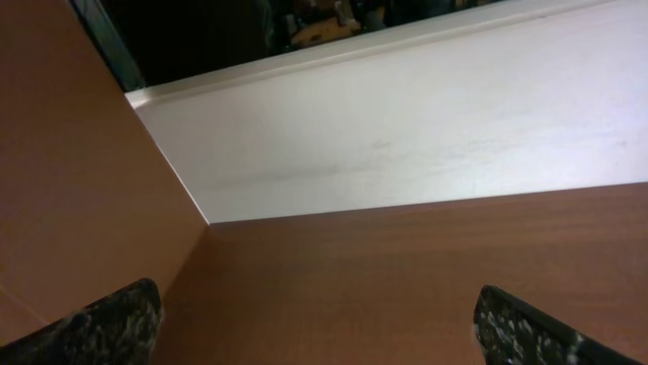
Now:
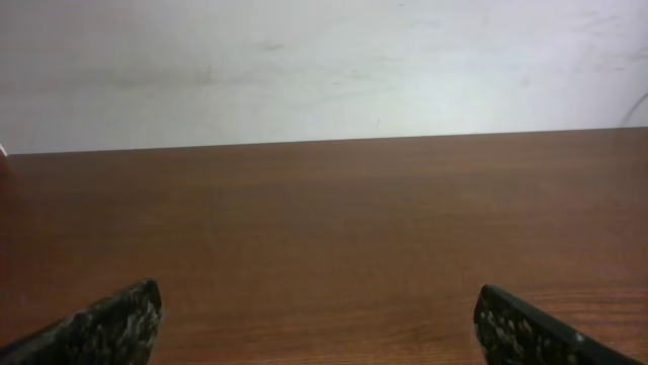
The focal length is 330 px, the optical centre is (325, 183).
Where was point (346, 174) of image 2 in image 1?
[449, 245]
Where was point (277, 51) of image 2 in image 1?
[386, 146]
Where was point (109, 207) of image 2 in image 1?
[286, 277]
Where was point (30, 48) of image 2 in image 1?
[220, 164]
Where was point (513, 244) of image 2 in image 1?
[591, 330]
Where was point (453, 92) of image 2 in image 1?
[545, 159]
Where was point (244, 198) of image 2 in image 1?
[373, 271]
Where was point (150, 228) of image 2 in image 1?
[316, 298]
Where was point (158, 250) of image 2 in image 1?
[326, 318]
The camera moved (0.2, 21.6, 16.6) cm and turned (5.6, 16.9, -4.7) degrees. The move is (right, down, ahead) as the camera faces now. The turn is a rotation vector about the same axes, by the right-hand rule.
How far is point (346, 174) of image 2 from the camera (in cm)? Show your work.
Same point in image 1: (449, 245)
Lens distortion: small
With the camera's turn undone = (449, 245) rotated by (-5.6, -16.9, 4.7) degrees = (341, 280)
Parallax in y = 280 - 174 = 106 px
Pixels from centre = 280 - 183 = 97 px
Depth = (focal length · move down - pixels from centre · move ahead) / parallax = (330 · 21.6 - 97 · 16.6) / 106 = (7128 - 1610.2) / 106 = 5517.8 / 106 = 52.1 cm
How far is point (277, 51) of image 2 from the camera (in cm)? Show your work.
Same point in image 1: (386, 146)
Lens distortion: small
With the camera's turn undone = (386, 146) rotated by (-5.6, -16.9, 4.7) degrees = (289, 180)
Parallax in y = 180 - 51 = 129 px
Pixels from centre = 180 - 183 = -3 px
Depth = (focal length · move down - pixels from centre · move ahead) / parallax = (330 · 21.6 - (-3) · 16.6) / 129 = (7128 - (-49.8)) / 129 = 7177.8 / 129 = 55.6 cm
